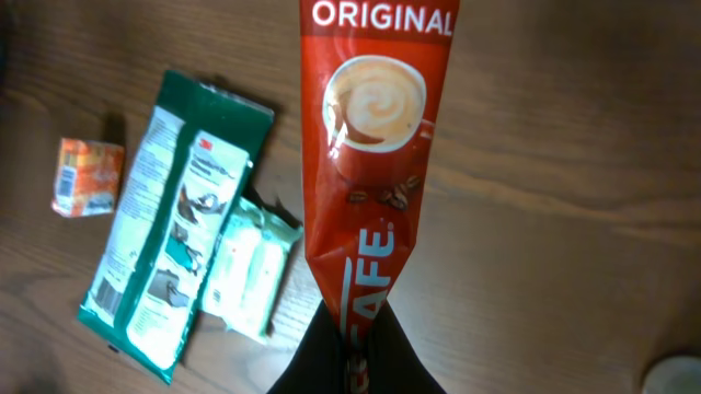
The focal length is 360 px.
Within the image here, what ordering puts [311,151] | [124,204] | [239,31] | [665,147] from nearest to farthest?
[311,151], [665,147], [239,31], [124,204]

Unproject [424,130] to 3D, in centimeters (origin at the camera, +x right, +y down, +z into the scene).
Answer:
(1.3, -1.1, 6.2)

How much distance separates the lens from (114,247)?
0.38m

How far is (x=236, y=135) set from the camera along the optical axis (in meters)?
0.33

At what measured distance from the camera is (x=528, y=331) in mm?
312

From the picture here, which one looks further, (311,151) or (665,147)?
(665,147)

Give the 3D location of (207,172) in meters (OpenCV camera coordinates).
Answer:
(-0.132, -0.022, 0.335)

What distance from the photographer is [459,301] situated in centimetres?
32.3

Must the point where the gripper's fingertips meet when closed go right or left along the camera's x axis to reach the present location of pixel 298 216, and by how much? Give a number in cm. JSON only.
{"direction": "left", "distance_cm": 4.8}

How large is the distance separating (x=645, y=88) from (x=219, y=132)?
1.196ft

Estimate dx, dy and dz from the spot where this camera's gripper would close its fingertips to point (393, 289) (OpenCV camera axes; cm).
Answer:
(4.4, 5.4, 23.9)

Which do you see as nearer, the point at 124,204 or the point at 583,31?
the point at 583,31

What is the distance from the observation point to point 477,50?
1.002 feet

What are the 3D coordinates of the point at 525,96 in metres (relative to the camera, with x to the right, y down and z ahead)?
(0.151, -0.084, 0.300)

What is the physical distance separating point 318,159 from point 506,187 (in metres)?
0.28

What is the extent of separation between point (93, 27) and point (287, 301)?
1.177ft

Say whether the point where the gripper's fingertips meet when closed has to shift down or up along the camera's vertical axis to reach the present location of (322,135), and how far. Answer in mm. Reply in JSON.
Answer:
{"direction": "up", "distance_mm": 45}

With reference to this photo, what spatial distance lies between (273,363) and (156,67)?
33.0 centimetres

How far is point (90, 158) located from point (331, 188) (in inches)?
14.70

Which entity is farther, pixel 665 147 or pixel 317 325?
pixel 665 147

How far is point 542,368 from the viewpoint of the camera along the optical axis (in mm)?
312

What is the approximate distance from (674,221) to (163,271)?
0.46m

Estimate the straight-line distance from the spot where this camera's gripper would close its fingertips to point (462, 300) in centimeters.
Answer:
25.8

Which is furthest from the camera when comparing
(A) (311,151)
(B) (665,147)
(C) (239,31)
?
(C) (239,31)

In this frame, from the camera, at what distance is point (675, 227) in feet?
0.94

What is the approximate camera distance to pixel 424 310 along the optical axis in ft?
1.08

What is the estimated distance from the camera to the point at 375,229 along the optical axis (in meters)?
0.07
